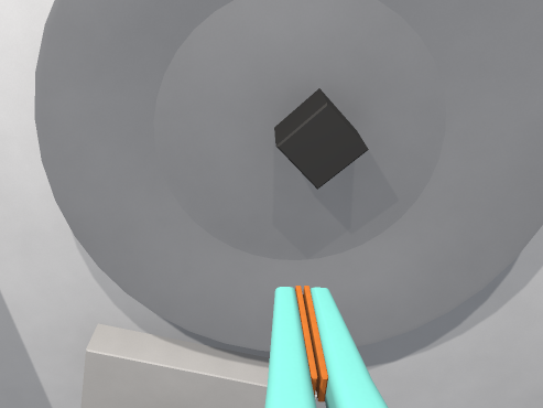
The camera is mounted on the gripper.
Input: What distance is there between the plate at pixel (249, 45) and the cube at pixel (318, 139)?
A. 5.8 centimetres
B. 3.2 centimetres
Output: A
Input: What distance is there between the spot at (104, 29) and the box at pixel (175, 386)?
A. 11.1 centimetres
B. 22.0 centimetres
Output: B
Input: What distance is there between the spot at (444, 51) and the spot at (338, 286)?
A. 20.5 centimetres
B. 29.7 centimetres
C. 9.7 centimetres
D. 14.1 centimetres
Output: D
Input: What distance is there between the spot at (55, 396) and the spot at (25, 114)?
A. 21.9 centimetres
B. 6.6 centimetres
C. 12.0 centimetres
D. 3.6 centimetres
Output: A
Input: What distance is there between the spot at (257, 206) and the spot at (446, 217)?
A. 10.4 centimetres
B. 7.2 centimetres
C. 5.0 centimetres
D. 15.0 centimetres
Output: A
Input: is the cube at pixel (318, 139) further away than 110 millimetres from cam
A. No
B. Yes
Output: B
